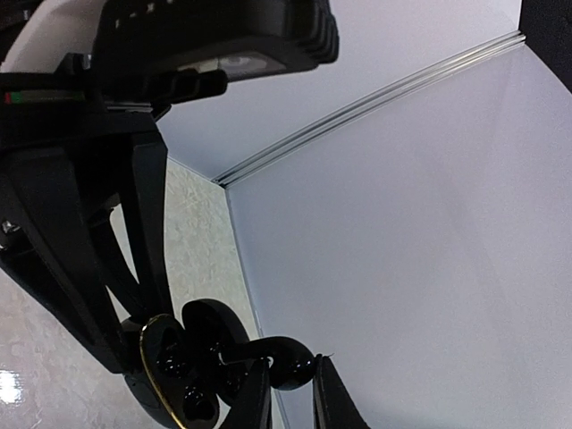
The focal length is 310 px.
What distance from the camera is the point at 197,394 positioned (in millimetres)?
93

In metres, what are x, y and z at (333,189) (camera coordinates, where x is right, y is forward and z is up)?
(0.108, 0.703, 0.056)

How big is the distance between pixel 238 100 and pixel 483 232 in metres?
0.578

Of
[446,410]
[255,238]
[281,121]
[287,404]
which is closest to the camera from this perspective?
[446,410]

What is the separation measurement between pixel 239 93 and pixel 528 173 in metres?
0.642

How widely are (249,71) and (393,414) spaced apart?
65.9cm

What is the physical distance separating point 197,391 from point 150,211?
6.7cm

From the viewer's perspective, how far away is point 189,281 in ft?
1.735

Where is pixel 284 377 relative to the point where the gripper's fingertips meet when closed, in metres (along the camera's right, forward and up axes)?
(-0.002, -0.011, 0.004)

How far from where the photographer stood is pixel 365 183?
2.208ft

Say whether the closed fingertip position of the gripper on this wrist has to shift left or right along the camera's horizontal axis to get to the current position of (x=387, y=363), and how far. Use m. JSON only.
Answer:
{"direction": "right", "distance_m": 0.200}

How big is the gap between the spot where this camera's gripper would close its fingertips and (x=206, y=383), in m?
0.033

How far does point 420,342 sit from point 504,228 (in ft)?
0.937

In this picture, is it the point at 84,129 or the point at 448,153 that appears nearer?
the point at 84,129

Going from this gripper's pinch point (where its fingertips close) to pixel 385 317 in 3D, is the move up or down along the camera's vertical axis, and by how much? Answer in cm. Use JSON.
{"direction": "down", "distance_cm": 15.9}

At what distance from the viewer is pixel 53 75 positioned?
0.072 metres

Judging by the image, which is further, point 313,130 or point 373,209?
point 313,130

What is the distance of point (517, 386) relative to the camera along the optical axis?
1.334 feet

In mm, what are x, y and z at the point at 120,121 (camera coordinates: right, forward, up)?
(-58, 92, 32)

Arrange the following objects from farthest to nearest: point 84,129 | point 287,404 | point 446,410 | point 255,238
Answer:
point 255,238, point 287,404, point 446,410, point 84,129

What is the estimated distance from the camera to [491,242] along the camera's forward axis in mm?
515

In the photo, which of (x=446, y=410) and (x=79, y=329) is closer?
(x=79, y=329)

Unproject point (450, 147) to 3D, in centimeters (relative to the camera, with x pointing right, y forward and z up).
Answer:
(36.4, 60.3, 14.5)

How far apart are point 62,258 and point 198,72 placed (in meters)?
0.062

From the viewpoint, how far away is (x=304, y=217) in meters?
0.716

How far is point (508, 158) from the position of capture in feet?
1.753

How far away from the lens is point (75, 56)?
0.077m
